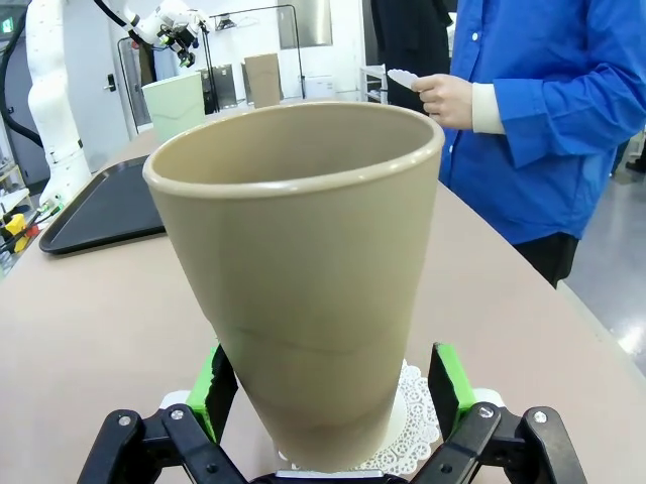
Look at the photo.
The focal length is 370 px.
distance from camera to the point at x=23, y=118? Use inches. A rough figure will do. About 129 in.
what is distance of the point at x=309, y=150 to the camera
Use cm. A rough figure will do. About 14 cm.
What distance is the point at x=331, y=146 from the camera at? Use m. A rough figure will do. About 0.14 m.
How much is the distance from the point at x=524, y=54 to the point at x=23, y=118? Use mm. About 5222 mm.
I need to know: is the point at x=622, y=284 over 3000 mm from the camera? No.
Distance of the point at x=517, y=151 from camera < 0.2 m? No.
